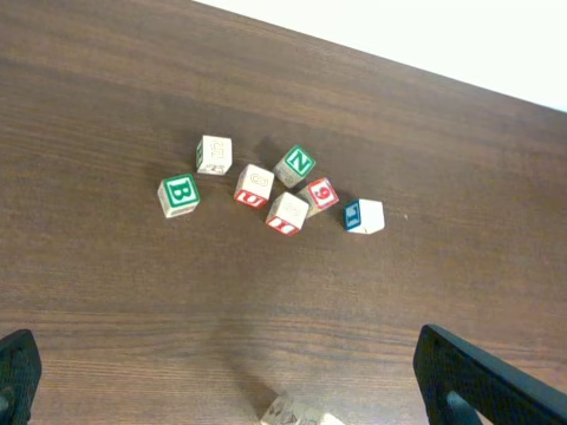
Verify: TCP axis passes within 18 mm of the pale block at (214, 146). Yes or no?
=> No
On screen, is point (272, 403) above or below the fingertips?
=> Point (272, 403) appears below the fingertips in the 2D image.
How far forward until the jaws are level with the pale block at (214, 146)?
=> Measured along the approach axis, the fingertips are short of the pale block at (214, 146) by 309 mm.
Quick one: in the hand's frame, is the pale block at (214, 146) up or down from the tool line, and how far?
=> The gripper's vertical error to the pale block at (214, 146), expressed in its own frame, is 38 mm down.
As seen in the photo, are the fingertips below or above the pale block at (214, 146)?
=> The fingertips appear below the pale block at (214, 146) in the photo.
